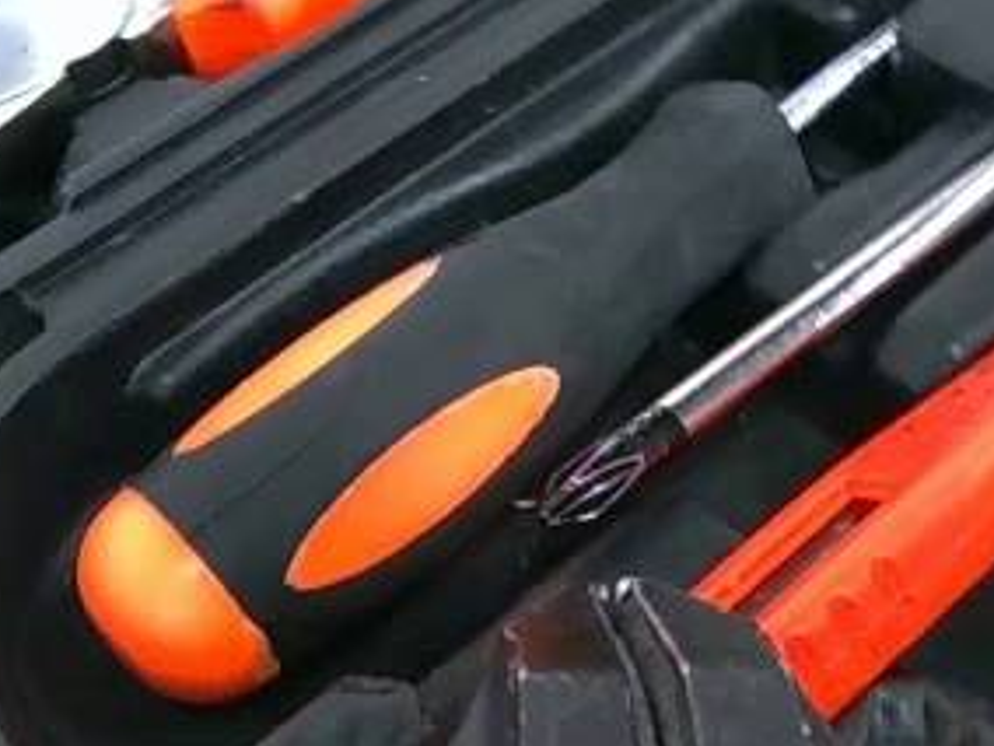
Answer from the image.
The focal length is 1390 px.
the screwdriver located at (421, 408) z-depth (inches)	4.8
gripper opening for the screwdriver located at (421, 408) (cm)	2.0
